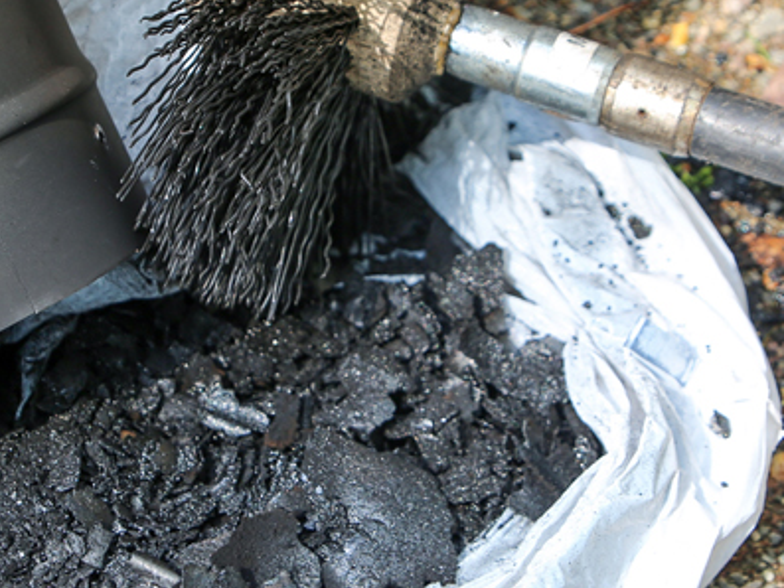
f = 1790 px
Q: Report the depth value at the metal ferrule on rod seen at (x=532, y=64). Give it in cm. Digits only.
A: 42.5
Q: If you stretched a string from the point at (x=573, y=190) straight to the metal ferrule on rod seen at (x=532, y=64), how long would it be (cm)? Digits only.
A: 5.3
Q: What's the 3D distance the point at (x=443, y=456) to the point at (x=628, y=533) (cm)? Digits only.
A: 4.9
